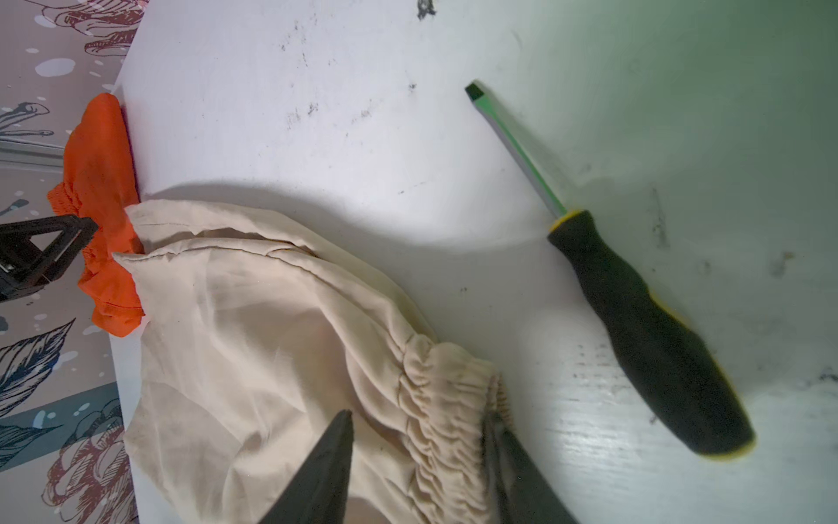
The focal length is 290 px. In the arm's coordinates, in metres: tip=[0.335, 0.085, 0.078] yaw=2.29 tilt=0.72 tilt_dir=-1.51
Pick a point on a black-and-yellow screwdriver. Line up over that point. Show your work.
Black-and-yellow screwdriver: pixel (679, 380)
Spot straight below the gripper: (488, 358)
Gap right in the image: about 0.068 m
Gap up in the image: about 0.016 m, ignoring height (the point only appears below the landing spot because of the viewpoint)
Image right, in the arm's axes = (cos(yaw), sin(yaw)) = (cos(2.29), sin(2.29)) = (-0.659, 0.752)
Image up, in the arm's axes = (-sin(yaw), cos(yaw)) = (-0.752, -0.659)
Move = gap right * image right + gap up * image up = 0.068 * (-0.659, 0.752) + 0.016 * (-0.752, -0.659) = (-0.057, 0.041) m
Target = tip + move = (0.335, 0.085) + (-0.057, 0.041) = (0.278, 0.126) m
Distance to move = sqrt((-0.057)^2 + 0.041^2) = 0.070 m
Lined up before the move (within 0.02 m)? 0.070 >= 0.02, so no
